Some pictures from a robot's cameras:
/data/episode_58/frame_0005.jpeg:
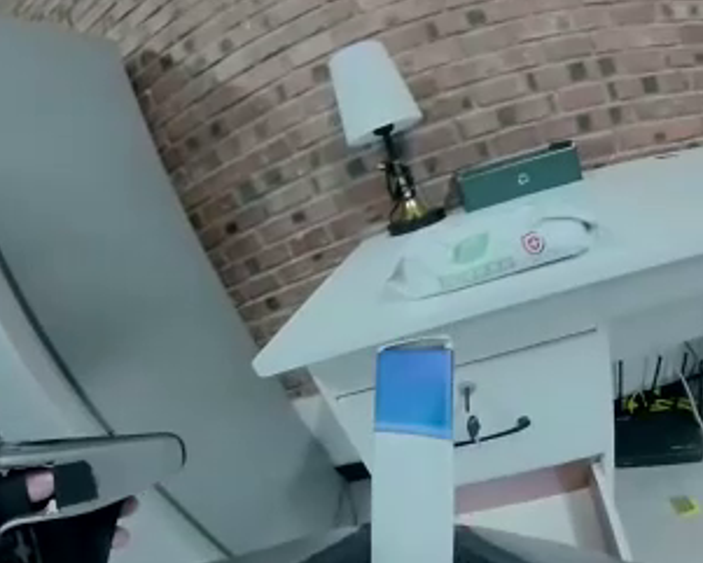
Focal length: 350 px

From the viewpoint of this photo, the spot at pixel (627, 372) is 32.7 in away.
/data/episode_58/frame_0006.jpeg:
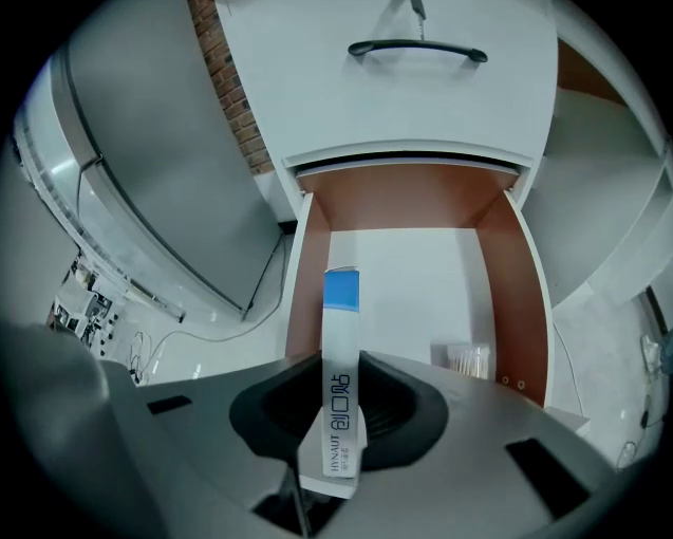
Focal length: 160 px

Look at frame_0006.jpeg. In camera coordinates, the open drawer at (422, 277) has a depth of 8.8 in.
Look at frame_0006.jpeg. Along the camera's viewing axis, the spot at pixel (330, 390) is 3.6 in out.
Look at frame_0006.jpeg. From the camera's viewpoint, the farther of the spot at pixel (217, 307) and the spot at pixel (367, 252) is the spot at pixel (217, 307).
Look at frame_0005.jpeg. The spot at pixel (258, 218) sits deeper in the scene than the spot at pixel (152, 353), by 11.8 in.
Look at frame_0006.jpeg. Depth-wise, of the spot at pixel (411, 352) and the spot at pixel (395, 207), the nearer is the spot at pixel (411, 352).
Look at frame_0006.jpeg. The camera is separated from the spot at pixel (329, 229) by 10.9 in.
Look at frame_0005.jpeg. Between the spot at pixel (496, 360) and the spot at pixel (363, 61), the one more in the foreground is the spot at pixel (496, 360).
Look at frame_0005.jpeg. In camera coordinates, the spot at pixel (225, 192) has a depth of 38.5 in.
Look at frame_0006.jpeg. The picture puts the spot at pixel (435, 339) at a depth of 7.4 in.
